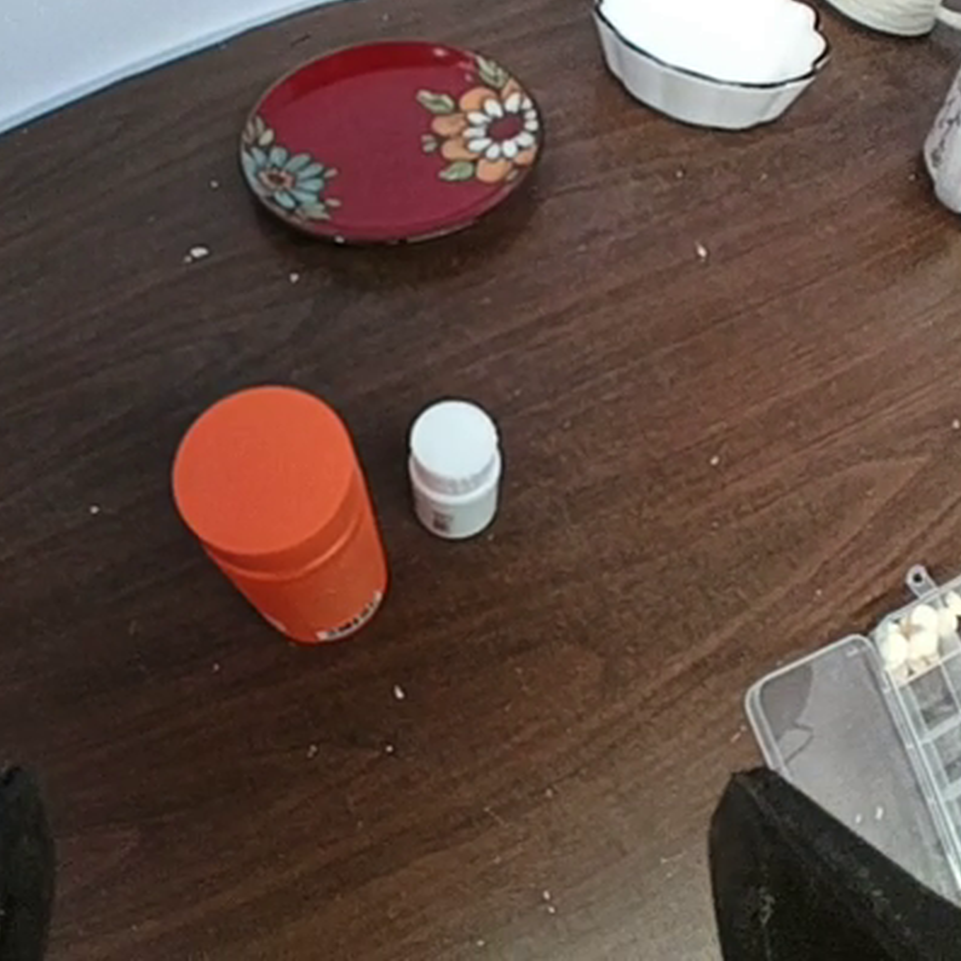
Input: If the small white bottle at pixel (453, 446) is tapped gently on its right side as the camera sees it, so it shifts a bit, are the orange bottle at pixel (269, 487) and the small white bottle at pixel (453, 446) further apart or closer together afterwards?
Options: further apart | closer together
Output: closer together
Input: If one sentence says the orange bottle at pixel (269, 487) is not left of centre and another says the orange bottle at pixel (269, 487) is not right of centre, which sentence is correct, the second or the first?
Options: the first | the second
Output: the second
